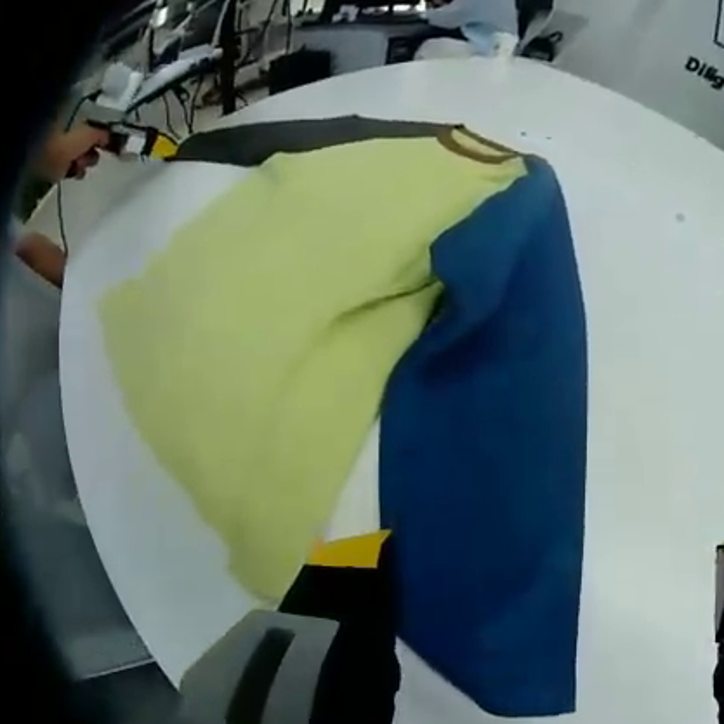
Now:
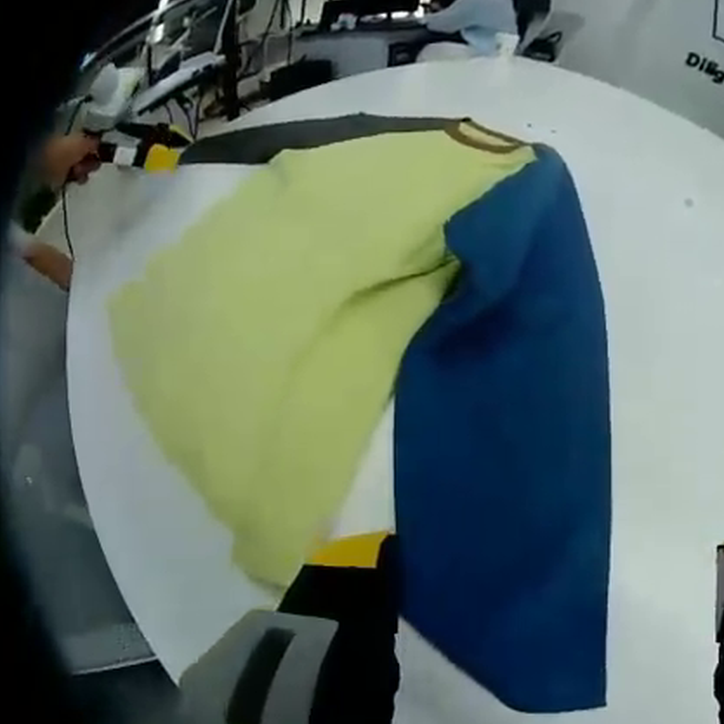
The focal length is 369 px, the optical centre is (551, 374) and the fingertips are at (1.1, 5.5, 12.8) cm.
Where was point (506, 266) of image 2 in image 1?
[491, 286]
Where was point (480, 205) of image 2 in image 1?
[468, 224]
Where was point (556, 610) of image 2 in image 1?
[531, 618]
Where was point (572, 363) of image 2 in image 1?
[552, 385]
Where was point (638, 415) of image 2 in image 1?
[615, 434]
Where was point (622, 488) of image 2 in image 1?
[597, 503]
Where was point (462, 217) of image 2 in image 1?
[449, 237]
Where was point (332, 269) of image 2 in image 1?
[322, 283]
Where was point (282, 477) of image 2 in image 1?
[274, 487]
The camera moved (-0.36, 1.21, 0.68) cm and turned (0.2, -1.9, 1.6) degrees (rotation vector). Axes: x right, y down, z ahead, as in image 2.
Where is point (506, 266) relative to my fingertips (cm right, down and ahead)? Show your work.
Same point in image 1: (491, 286)
Lens distortion: too large to triangulate
Depth: about 20.0 cm
Right of the camera: about -2.6 cm
Down from the camera: about -6.1 cm
From the fingertips = (right, down, depth) - fingertips = (-2.6, -6.1, 20.0) - (1.1, 5.5, 12.8) = (-3.7, -11.6, 7.2) cm
Between the fingers? no
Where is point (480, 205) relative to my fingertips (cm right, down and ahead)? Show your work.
Same point in image 1: (468, 224)
Lens distortion: too large to triangulate
Depth: about 21.0 cm
Right of the camera: about -4.5 cm
Down from the camera: about -10.6 cm
From the fingertips = (right, down, depth) - fingertips = (-4.5, -10.6, 21.0) - (1.1, 5.5, 12.8) = (-5.6, -16.1, 8.2) cm
Between the fingers? no
